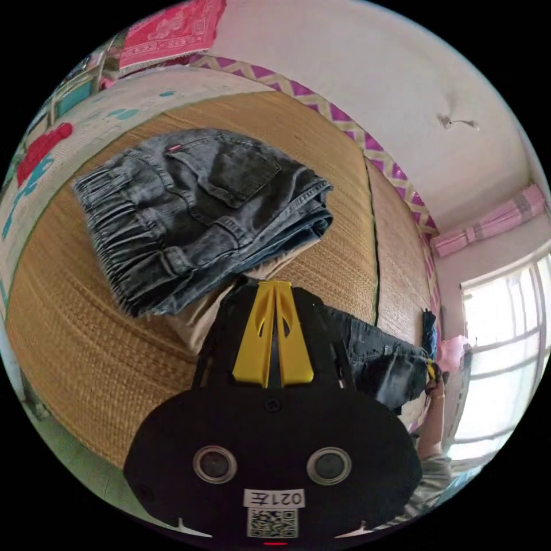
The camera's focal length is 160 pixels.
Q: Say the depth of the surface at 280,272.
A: The surface at 280,272 sits about 34.6 centimetres away.
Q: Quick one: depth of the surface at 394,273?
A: I'd estimate 65.2 centimetres.
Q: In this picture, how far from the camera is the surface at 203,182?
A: Close to 20.8 centimetres.
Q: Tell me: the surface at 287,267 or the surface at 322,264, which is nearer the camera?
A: The surface at 287,267, by the look of it.
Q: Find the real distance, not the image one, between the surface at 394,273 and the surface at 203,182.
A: Roughly 81.4 centimetres in a straight line.
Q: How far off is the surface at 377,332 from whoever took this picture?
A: Around 46.1 centimetres.
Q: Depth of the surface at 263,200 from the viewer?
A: Estimated at 23.8 centimetres.
